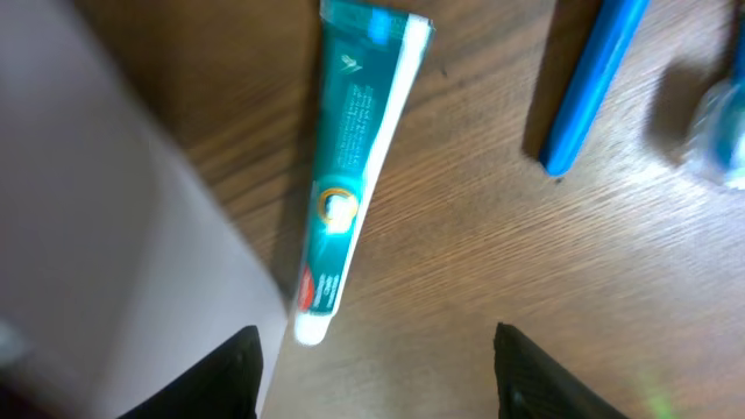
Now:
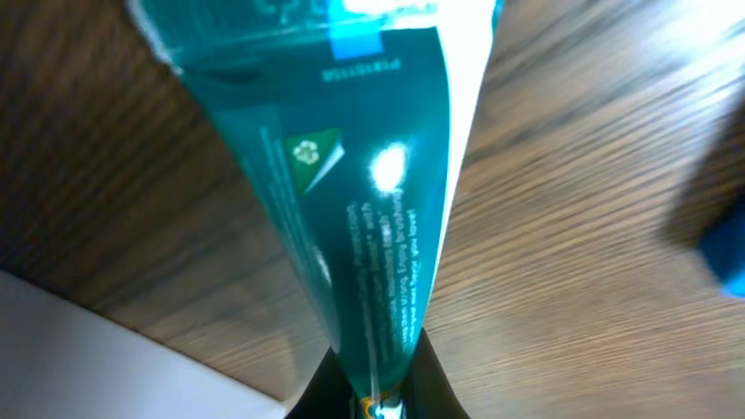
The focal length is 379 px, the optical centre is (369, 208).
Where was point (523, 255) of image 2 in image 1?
[460, 159]
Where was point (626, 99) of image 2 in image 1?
[500, 73]
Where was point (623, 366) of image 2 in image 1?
[518, 267]
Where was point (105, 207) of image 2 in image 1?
[254, 100]
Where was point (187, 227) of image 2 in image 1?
[293, 119]
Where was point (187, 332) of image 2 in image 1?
[252, 210]
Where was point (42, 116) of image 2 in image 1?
[254, 45]
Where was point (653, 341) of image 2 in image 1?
[531, 241]
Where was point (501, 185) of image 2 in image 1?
[450, 111]
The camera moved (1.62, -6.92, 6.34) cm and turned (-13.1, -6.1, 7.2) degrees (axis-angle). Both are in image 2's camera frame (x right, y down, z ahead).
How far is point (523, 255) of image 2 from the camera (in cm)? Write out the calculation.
In image 1: (460, 159)
Lens distortion: small
Corrected for the turn = (460, 159) rotated by (13.1, 6.1, -7.2) degrees = (498, 48)
Shift in y = 48 − 255 = -207 px
Pixels from centre = 48 − 208 = -160 px
Depth = (focal length × move down − pixels from centre × move ahead) ÷ shift = (379 × (-6.92) − (-160) × 6.34) ÷ (-207) = (-2622.68 − (-1014.4)) ÷ (-207) = -1608.28 ÷ (-207) = 7.8 cm
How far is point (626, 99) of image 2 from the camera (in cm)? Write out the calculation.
In image 1: (500, 73)
Lens distortion: small
Corrected for the turn = (500, 73) rotated by (13.1, 6.1, -7.2) degrees = (540, -67)
Shift in y = -67 − 99 = -166 px
Pixels from centre = -67 − 208 = -275 px
Depth = (focal length × move down − pixels from centre × move ahead) ÷ shift = (379 × (-6.92) − (-275) × 6.34) ÷ (-166) = (-2622.68 − (-1743.5)) ÷ (-166) = -879.18 ÷ (-166) = 5.3 cm
